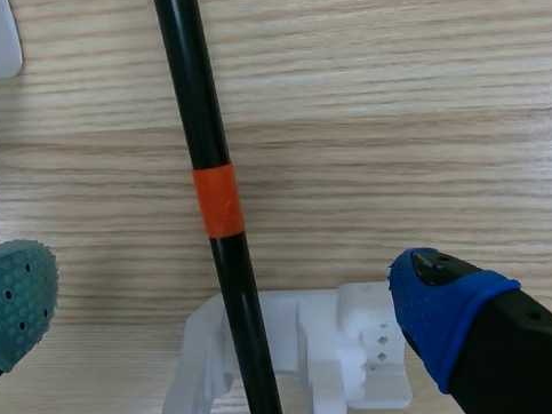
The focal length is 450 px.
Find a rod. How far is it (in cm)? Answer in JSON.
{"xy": [246, 305], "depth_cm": 14.8}
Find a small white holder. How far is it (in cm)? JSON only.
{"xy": [337, 340], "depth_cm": 15.9}
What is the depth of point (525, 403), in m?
0.07
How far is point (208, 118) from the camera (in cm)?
13.0
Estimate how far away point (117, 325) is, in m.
0.20
